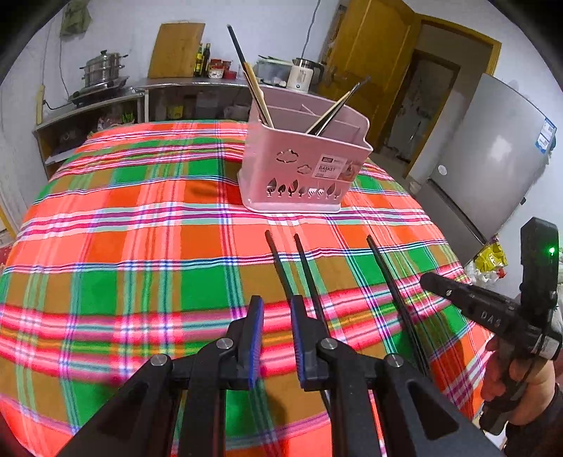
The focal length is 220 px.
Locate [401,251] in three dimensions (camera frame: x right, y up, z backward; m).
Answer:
(0.184, -0.009, -0.289)

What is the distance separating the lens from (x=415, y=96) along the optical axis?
2453 millimetres

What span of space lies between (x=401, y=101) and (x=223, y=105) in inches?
115.60

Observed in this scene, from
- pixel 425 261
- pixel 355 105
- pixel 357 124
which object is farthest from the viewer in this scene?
pixel 355 105

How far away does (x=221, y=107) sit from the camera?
1.296 meters

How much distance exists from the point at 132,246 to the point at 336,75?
166.5 centimetres

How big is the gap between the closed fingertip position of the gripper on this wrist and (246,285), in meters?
0.072

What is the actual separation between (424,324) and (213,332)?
0.240 meters

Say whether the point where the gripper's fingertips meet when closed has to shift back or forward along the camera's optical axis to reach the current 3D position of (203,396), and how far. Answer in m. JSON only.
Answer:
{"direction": "back", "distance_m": 0.080}

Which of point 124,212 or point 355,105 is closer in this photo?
point 124,212

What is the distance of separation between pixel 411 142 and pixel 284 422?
4450 millimetres

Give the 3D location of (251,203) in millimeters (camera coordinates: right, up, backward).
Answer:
(-35, 54, -266)

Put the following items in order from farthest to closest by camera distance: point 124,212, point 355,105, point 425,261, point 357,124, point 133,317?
point 355,105 > point 425,261 > point 357,124 > point 124,212 > point 133,317

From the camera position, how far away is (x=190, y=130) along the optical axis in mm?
417

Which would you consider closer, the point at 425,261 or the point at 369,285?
the point at 369,285

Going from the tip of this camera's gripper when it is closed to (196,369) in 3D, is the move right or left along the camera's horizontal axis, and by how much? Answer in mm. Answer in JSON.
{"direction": "left", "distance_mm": 28}

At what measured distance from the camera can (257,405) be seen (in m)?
0.129

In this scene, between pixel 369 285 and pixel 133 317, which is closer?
pixel 133 317

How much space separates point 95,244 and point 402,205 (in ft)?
1.638

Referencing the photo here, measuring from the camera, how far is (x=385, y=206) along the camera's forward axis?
36.1cm

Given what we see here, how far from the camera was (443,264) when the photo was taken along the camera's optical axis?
29.2 centimetres

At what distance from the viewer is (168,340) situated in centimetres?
14.5

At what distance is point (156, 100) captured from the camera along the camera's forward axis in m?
1.010

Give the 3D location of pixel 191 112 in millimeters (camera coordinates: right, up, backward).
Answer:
(-616, 936, -1212)

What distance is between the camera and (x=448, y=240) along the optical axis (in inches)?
35.23

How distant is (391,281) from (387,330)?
0.071 metres

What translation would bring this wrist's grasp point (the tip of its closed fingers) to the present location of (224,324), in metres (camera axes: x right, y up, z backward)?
(-0.045, -0.031, -0.037)
